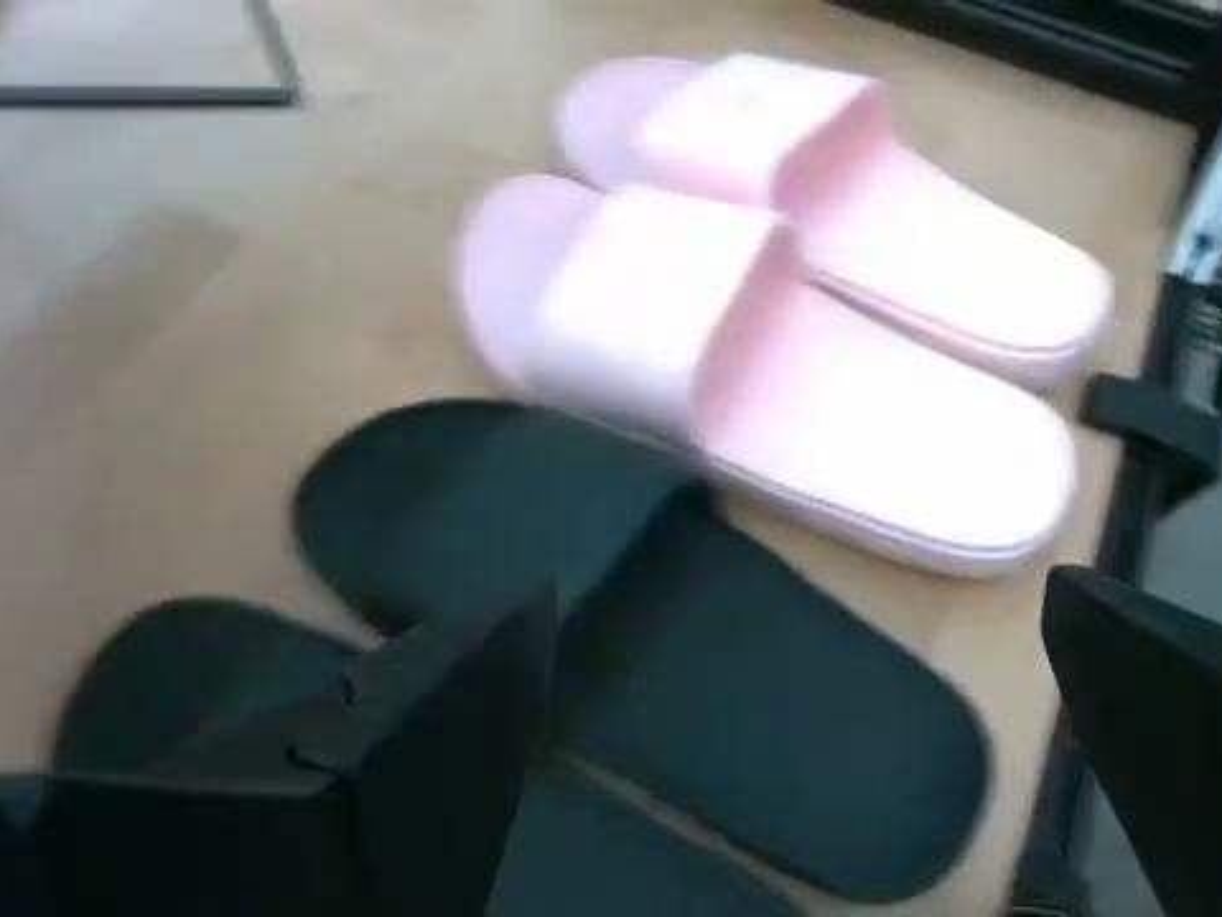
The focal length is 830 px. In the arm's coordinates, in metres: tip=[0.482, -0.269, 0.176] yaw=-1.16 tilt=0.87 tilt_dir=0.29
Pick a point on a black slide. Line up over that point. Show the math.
Black slide: at (737, 696)
Going straight down, the gripper lands at: (703, 782)
Offset right in the image ~ 0.010 m
Offset up in the image ~ 0.026 m
Image right, in the arm's axes = (cos(yaw), sin(yaw)) = (cos(-1.16), sin(-1.16)) = (0.399, -0.917)
Image up, in the arm's axes = (-sin(yaw), cos(yaw)) = (0.917, 0.399)
Move = offset right * image right + offset up * image up = 0.010 * (0.399, -0.917) + 0.026 * (0.917, 0.399) = (0.028, 0.001) m
Target = tip + move = (0.482, -0.269) + (0.028, 0.001) = (0.510, -0.268) m
Length of the move = sqrt(0.028**2 + 0.001**2) = 0.028 m
Lined up before the move (within 0.02 m)? 0.028 >= 0.02, so no
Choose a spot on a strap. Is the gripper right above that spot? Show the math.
Strap: at (538, 518)
Going straight down, the gripper lands at: (703, 782)
Offset right in the image ~ -0.052 m
Offset up in the image ~ 0.068 m
Image right, in the arm's axes = (cos(yaw), sin(yaw)) = (cos(-1.16), sin(-1.16)) = (0.399, -0.917)
Image up, in the arm's axes = (-sin(yaw), cos(yaw)) = (0.917, 0.399)
Move = offset right * image right + offset up * image up = -0.052 * (0.399, -0.917) + 0.068 * (0.917, 0.399) = (0.042, 0.075) m
Target = tip + move = (0.482, -0.269) + (0.042, 0.075) = (0.524, -0.194) m
Length of the move = sqrt(0.042**2 + 0.075**2) = 0.086 m
Lined up (within 0.02 m)? 0.086 >= 0.02, so no
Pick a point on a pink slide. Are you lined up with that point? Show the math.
Pink slide: at (759, 131)
Going straight down, the gripper lands at: (703, 782)
Offset right in the image ~ 0.016 m
Offset up in the image ~ 0.236 m
Image right, in the arm's axes = (cos(yaw), sin(yaw)) = (cos(-1.16), sin(-1.16)) = (0.399, -0.917)
Image up, in the arm's axes = (-sin(yaw), cos(yaw)) = (0.917, 0.399)
Move = offset right * image right + offset up * image up = 0.016 * (0.399, -0.917) + 0.236 * (0.917, 0.399) = (0.223, 0.079) m
Target = tip + move = (0.482, -0.269) + (0.223, 0.079) = (0.705, -0.190) m
Length of the move = sqrt(0.223**2 + 0.079**2) = 0.237 m
Lined up (within 0.02 m)? 0.237 >= 0.02, so no
